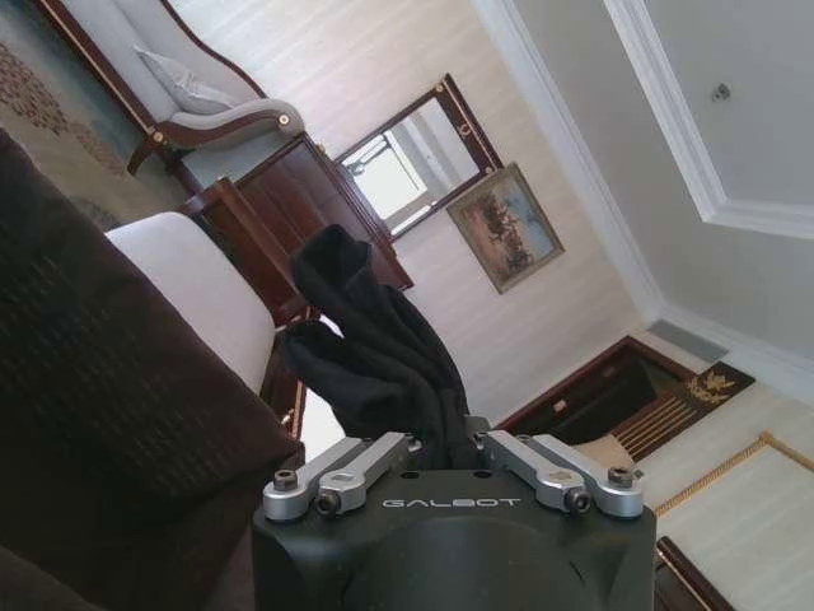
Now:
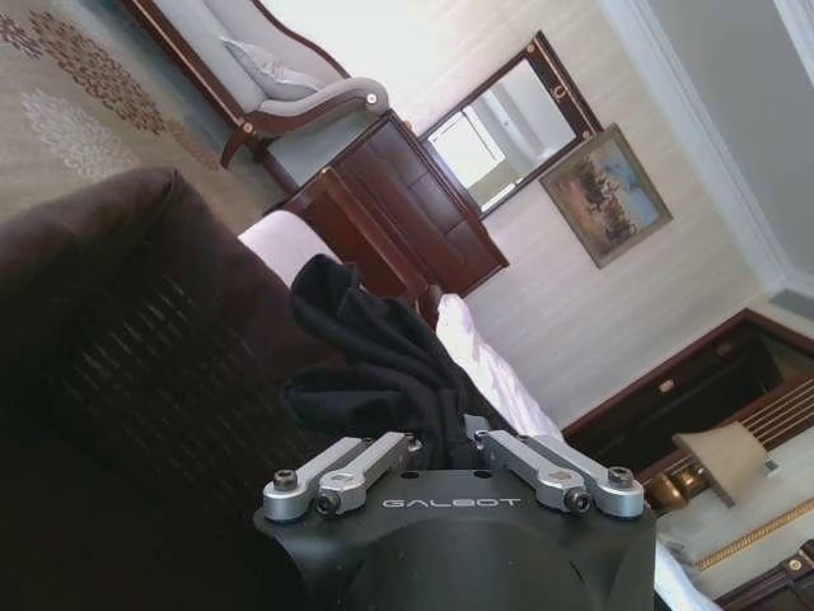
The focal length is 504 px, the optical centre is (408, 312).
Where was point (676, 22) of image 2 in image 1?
[564, 78]
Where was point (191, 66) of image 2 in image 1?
[101, 72]
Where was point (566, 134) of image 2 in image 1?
[471, 168]
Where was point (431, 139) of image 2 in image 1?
[345, 163]
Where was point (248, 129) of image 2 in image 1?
[158, 138]
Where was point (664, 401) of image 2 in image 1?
[557, 420]
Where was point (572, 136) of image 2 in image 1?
[476, 171]
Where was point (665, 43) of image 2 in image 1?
[557, 96]
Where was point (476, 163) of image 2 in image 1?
[387, 189]
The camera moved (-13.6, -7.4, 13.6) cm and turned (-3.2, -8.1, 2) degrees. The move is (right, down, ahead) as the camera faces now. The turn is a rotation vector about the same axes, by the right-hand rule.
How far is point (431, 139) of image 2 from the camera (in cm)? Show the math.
In image 1: (345, 163)
Lens distortion: small
Corrected for the turn = (345, 163) rotated by (3.2, 8.1, -2) degrees = (410, 134)
Shift in x = 410 − 431 = -21 px
Pixels from centre = 410 − 408 = 2 px
Depth = (focal length × move right − pixels from centre × move ahead) / shift = (504 × (-13.6) − 2 × 13.6) / (-21) = (-6854.4 − 27.2) / (-21) = -6881.6 / (-21) = 327.7 cm
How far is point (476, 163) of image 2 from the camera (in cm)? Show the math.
In image 1: (387, 189)
Lens distortion: small
Corrected for the turn = (387, 189) rotated by (3.2, 8.1, -2) degrees = (454, 158)
Shift in x = 454 − 476 = -22 px
Pixels from centre = 454 − 408 = 46 px
Depth = (focal length × move right − pixels from centre × move ahead) / shift = (504 × (-13.6) − 46 × 13.6) / (-22) = (-6854.4 − 625.6) / (-22) = -7480 / (-22) = 340.0 cm
